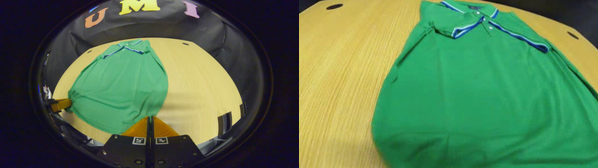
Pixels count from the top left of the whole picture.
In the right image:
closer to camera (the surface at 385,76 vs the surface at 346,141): the surface at 346,141
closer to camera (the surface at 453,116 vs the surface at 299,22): the surface at 453,116
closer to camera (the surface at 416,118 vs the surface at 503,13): the surface at 416,118
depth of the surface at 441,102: 19.5 centimeters
